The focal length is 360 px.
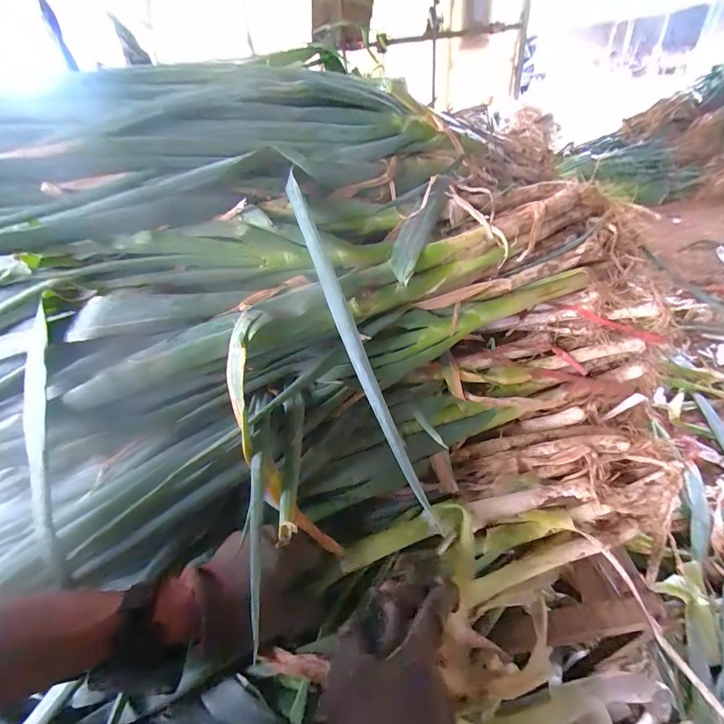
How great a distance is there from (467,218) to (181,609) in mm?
522

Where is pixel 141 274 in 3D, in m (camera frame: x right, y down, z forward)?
(-0.230, -0.091, 0.378)

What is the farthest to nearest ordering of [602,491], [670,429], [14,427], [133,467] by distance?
[670,429] → [602,491] → [133,467] → [14,427]

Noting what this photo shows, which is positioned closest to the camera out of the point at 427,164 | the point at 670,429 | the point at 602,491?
the point at 602,491

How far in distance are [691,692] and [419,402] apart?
0.57 metres

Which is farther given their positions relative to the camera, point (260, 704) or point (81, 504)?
point (81, 504)

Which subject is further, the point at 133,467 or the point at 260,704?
the point at 133,467

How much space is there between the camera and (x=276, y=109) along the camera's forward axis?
16.74 inches

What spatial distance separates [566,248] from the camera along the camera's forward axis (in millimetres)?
493

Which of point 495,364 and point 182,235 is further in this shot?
point 495,364

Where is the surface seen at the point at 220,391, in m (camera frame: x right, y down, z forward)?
(-0.157, 0.033, 0.401)

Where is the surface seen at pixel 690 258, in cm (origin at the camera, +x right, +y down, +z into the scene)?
(151.8, -47.8, 167.6)

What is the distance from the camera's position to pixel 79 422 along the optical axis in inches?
14.24

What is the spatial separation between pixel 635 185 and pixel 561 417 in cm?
244.0

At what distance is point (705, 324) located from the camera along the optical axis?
126.4 cm

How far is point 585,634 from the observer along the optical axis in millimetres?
423

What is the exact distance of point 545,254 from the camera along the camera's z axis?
489 millimetres

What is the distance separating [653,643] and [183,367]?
786 millimetres

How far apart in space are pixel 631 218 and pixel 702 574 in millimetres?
627

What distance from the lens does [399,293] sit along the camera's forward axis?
0.42m

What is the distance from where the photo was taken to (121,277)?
373 millimetres

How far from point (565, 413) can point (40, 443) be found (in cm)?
65.0

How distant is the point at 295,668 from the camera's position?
35.3 cm
